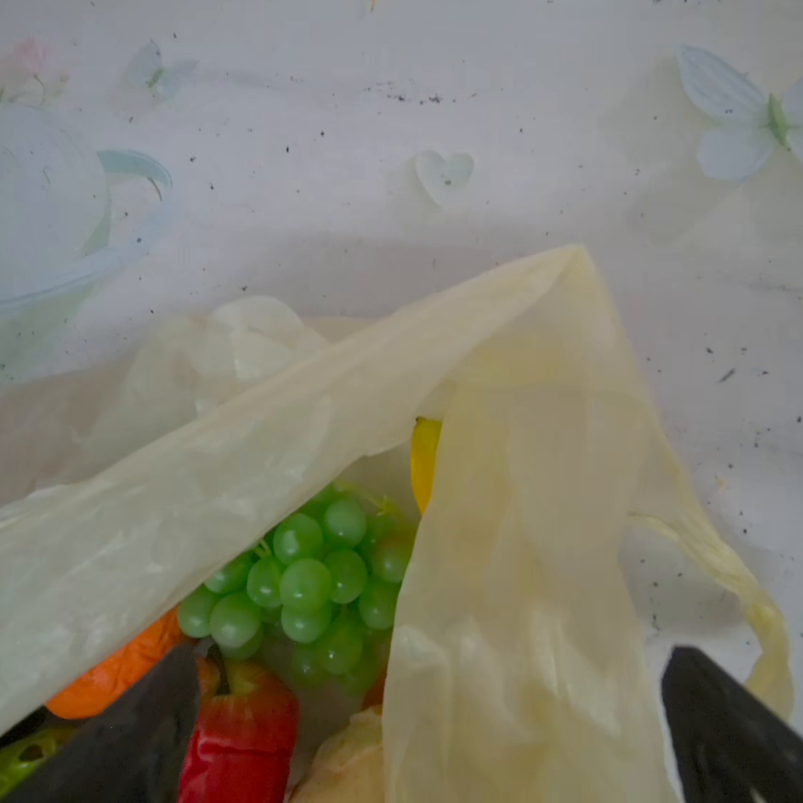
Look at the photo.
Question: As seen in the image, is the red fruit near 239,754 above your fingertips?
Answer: No.

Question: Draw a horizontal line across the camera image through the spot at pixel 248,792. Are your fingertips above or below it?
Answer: The fingertips appear above the spot at pixel 248,792 in the camera image.

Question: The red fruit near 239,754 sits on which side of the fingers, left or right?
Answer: Left, I think.

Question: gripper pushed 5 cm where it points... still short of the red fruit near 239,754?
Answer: no

